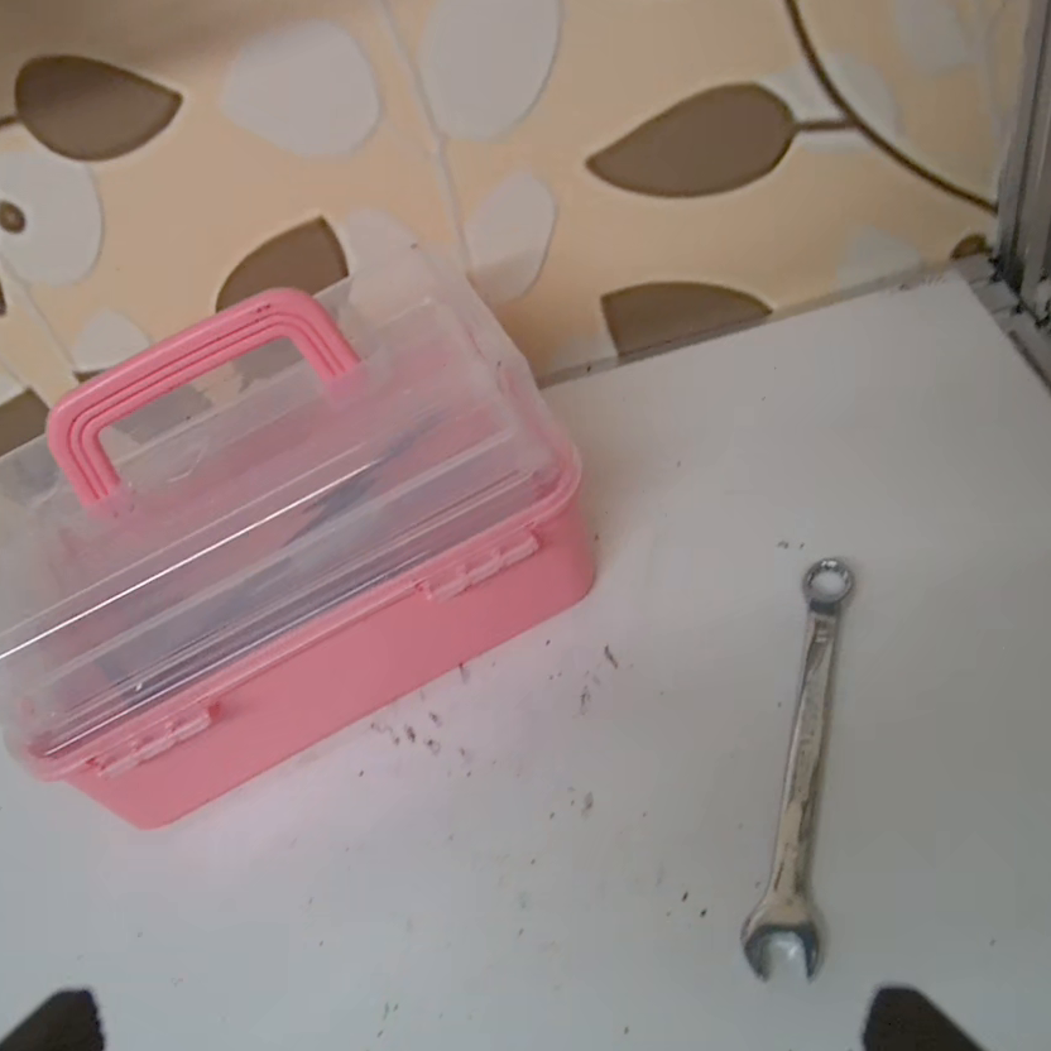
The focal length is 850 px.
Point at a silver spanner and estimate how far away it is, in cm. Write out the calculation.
Location: (800, 766)
Opposite edges: (781, 958), (814, 564)
Apparent span = sqrt((814 - 781)^2 + (958 - 564)^2) = 395 px
True span: about 16.2 cm
Depth = focal length * true span / apparent span = 850 * 16.2 / 395 = 34.9 cm
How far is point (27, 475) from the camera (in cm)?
40.3
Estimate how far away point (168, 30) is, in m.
0.427
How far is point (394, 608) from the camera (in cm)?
37.7
